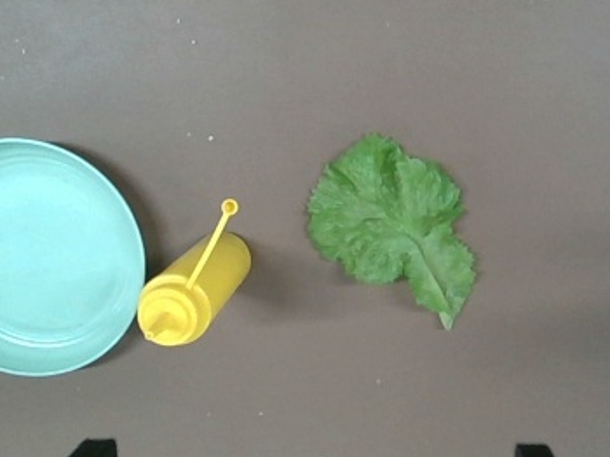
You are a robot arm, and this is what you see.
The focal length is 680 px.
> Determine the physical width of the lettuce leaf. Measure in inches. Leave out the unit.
5.5
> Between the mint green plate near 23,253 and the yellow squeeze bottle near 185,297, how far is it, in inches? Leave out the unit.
9.2
